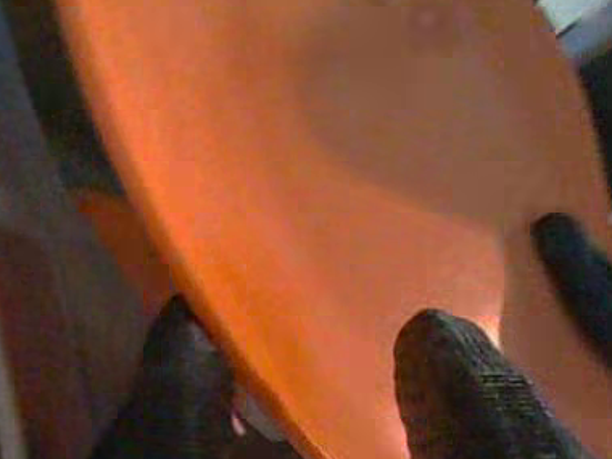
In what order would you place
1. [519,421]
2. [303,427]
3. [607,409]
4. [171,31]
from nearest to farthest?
[519,421], [303,427], [171,31], [607,409]

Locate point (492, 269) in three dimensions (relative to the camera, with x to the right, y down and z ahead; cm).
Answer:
(5.8, 1.3, 21.0)

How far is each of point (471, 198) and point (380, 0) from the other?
0.07m

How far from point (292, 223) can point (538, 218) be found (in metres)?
0.14

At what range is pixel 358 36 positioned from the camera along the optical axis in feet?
0.63

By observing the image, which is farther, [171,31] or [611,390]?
[611,390]

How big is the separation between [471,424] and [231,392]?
0.098ft

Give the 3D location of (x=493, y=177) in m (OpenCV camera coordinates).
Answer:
(0.064, -0.017, 0.230)

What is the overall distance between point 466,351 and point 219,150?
6.3cm

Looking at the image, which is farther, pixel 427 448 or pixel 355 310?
pixel 355 310

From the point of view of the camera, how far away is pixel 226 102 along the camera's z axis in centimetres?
13.2

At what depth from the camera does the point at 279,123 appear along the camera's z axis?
14.7 cm

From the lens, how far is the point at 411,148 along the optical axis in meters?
0.20

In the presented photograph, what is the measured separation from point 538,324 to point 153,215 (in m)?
0.16

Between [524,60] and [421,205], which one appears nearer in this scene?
[421,205]

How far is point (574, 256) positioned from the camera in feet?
0.75

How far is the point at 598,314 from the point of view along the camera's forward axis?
0.22m

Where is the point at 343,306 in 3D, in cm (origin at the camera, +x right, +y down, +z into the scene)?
(0.8, 1.7, 14.0)

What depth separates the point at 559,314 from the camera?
0.23 m

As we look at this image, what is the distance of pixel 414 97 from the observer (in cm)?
20.8

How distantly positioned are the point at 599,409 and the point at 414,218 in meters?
0.10

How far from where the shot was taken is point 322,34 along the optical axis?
0.17 metres

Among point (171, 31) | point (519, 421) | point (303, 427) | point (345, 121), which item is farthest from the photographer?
point (345, 121)
